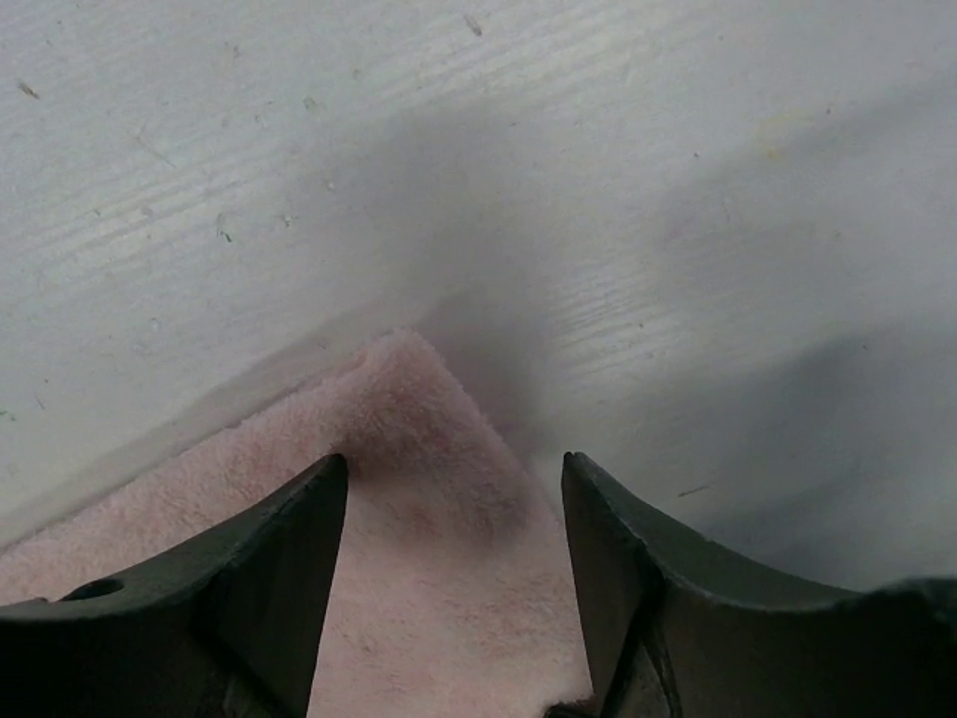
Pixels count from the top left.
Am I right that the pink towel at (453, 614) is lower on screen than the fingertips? Yes
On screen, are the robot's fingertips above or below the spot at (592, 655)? Above
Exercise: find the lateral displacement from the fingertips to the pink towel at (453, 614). Left: 0.3 cm
